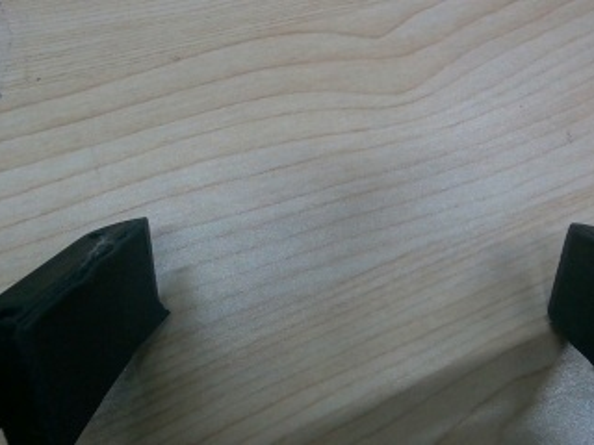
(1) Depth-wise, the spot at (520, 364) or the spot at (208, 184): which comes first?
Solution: the spot at (520, 364)
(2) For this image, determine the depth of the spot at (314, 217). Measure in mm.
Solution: 108mm
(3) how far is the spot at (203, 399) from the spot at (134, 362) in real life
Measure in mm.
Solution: 19mm
